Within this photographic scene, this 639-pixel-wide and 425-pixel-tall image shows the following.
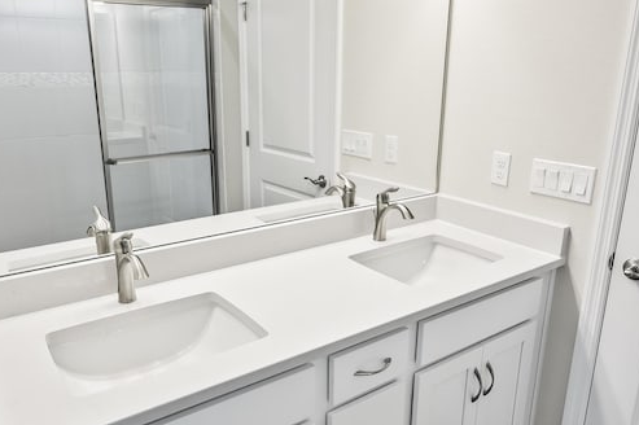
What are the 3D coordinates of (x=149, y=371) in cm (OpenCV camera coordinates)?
(-43, 40, 130)

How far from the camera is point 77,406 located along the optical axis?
37.1 inches

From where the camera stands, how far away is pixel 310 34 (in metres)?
1.75

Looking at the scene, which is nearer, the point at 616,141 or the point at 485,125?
the point at 616,141

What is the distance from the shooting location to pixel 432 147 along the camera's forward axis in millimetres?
2108

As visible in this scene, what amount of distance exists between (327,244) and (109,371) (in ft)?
2.89

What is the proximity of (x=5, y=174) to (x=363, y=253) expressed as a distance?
111cm

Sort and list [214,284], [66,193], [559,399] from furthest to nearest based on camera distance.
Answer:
[559,399] > [214,284] > [66,193]

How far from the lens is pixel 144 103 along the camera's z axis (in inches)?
52.3

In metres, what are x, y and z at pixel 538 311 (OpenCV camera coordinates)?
(0.74, 0.34, 1.81)

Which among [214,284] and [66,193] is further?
[214,284]

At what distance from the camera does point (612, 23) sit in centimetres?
158

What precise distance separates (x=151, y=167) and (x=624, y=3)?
4.57ft

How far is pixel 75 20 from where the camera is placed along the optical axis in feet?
3.87

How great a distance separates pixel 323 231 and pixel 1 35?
113cm

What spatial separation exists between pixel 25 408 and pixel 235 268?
2.52 feet

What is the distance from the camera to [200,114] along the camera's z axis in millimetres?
1451

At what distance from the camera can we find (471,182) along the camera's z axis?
205cm

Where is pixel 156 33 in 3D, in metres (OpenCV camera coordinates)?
(-0.41, -0.45, 1.31)

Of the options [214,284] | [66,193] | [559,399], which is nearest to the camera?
[66,193]

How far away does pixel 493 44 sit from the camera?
189 cm

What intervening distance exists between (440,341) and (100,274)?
0.96 metres

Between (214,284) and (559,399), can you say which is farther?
(559,399)
